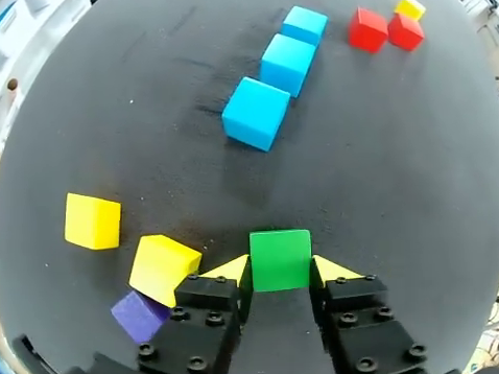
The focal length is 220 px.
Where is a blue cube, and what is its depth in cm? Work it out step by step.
Location: (253, 115)
Endpoints: (229, 102), (280, 124)
Size in the image = sqrt((280 - 229)^2 + (124 - 102)^2) = 56 px
Actual size: about 3.1 cm
Distance = focal length * actual size / size in the image = 220 * 3.1 / 56 = 12.2 cm
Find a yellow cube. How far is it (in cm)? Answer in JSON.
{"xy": [93, 217], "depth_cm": 9.4}
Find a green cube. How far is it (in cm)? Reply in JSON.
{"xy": [281, 254], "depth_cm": 10.5}
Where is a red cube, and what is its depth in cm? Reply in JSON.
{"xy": [369, 31], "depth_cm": 15.7}
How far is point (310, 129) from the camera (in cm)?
15.4
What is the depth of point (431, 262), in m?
0.144
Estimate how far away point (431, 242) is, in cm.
14.8
